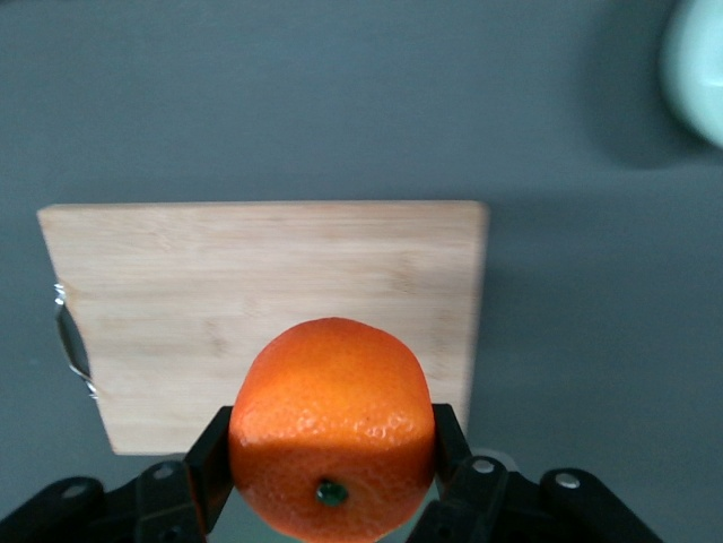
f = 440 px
How far is the board near [272, 294] from where the picture was taken, in millimeters? No need to be exact.
About 348 millimetres
Which is the more faraway one, point [249, 171] or point [52, 446]?
Point [52, 446]
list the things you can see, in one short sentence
there's an orange, a black gripper, a wooden board with a metal handle, and part of a pale turquoise object on a grey-blue surface.
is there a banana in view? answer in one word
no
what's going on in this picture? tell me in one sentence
a black gripper is holding an orange over a grey-blue surface, with a light wooden board below and part of a pale turquoise object in the corner.
